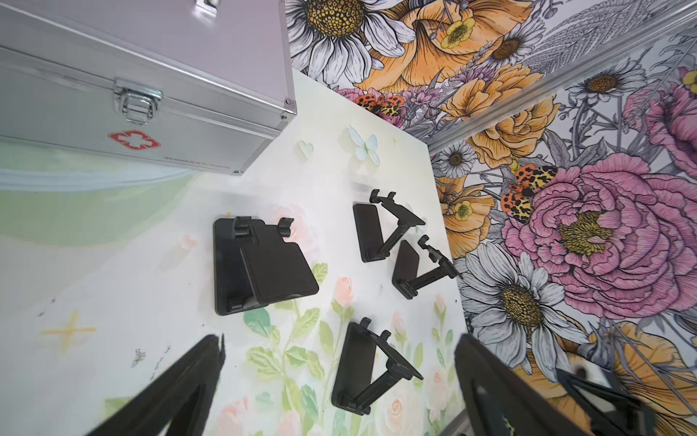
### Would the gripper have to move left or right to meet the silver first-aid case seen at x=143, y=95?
Should be left.

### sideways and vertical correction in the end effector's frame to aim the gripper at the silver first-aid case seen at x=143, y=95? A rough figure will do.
It's 16 centimetres to the left and 8 centimetres up in the gripper's frame.

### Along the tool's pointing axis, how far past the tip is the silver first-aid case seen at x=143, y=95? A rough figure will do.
15 centimetres along the approach axis.

